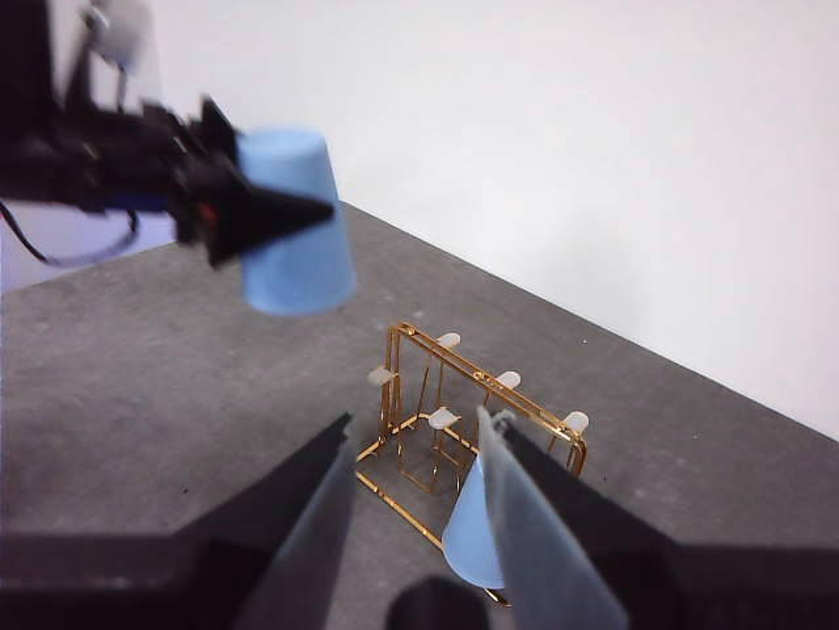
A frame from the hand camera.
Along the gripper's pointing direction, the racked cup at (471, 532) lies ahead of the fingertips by 293 millimeters.
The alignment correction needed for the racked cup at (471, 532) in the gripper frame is 35 millimeters to the right and 279 millimeters down.
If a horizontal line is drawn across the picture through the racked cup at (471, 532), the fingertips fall above it.
